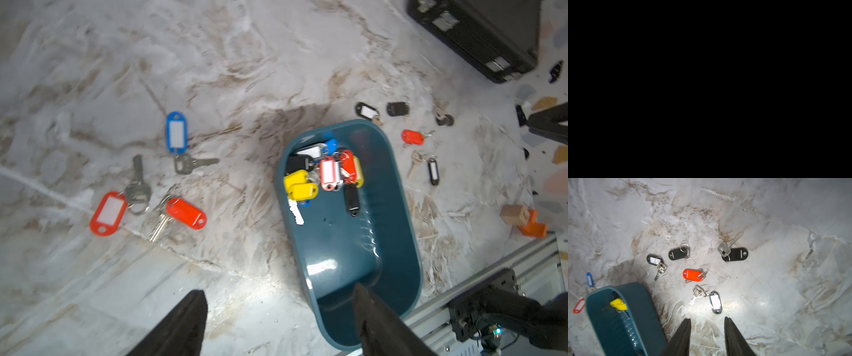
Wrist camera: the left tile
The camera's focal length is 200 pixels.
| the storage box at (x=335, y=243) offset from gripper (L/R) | Right 8.1 centimeters |
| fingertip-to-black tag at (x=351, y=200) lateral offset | Right 10.8 centimeters |
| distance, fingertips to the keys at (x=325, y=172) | 21.1 centimeters |
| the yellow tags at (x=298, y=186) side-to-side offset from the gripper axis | Right 2.4 centimeters |
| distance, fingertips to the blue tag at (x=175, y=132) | 21.5 centimeters |
